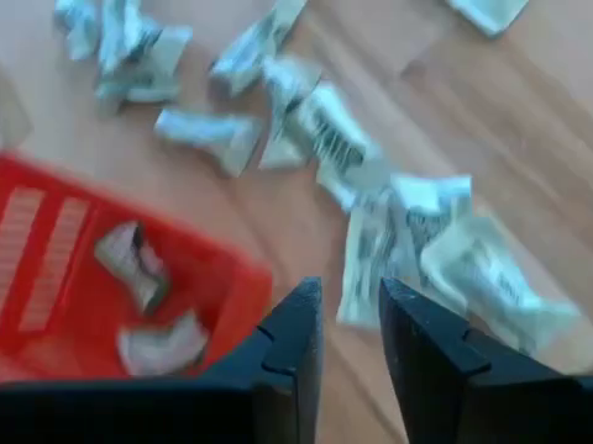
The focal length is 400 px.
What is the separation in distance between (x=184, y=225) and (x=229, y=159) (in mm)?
44

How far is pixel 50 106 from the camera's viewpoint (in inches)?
10.87

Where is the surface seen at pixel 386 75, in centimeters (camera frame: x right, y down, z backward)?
(4.2, -6.9, -18.7)

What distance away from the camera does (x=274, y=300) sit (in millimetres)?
196

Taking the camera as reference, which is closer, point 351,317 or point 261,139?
point 351,317

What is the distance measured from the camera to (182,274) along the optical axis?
0.217 meters

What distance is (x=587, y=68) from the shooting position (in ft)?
0.504

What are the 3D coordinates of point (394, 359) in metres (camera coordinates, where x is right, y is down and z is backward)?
(0.022, 0.031, -0.090)

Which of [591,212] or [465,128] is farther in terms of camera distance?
[465,128]

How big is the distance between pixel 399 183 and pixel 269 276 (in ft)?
0.250

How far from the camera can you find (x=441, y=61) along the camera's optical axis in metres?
0.177

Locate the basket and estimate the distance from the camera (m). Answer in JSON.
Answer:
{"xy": [140, 264], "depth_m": 0.220}

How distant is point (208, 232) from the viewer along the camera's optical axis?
0.216 metres

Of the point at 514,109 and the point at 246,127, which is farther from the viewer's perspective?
the point at 246,127

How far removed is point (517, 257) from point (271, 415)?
0.478 ft

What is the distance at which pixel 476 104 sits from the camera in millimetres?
169

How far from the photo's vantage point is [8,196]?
7.99 inches

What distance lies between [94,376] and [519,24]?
0.272 m
